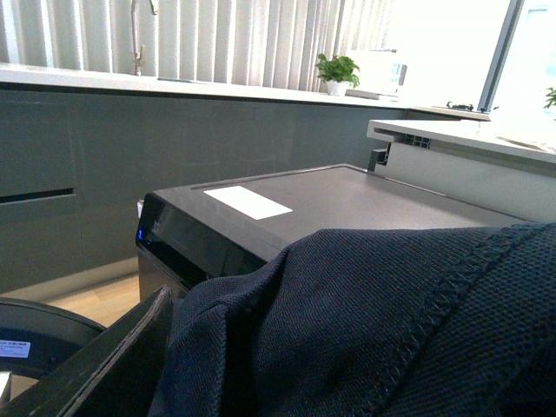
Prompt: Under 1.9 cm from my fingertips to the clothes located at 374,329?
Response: No

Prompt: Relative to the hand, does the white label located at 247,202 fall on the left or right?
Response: Left

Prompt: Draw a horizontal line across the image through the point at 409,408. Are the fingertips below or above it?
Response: Above

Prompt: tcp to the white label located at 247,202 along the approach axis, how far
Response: 38 cm

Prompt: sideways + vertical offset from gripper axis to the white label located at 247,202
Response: 6 cm to the left and 18 cm down

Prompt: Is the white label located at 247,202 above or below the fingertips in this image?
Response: Above

